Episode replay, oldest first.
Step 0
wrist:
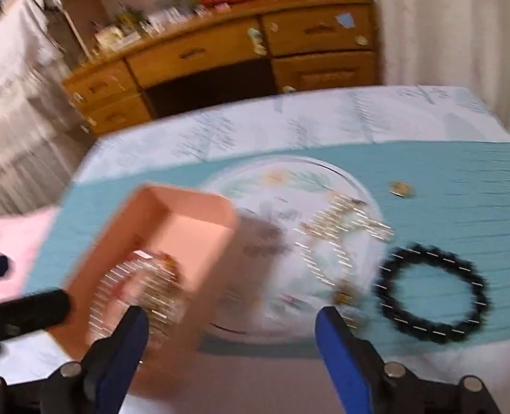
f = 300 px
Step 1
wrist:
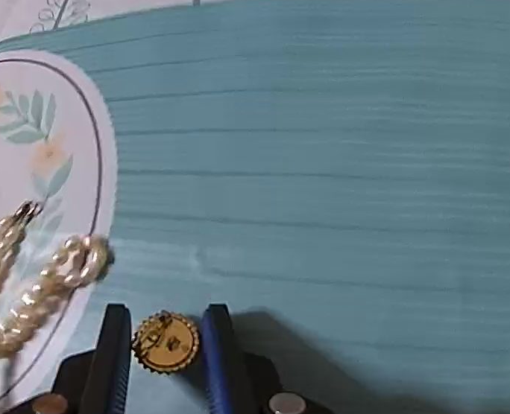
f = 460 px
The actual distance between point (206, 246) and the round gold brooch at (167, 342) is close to 1.3 in.
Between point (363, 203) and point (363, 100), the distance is 1.5 in.
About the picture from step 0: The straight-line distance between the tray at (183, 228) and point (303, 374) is 7.1 in.
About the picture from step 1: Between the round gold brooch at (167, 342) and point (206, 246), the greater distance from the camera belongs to point (206, 246).
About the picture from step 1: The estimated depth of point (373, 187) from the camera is 5.4 in.
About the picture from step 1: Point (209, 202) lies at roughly 5.8 in from the camera.
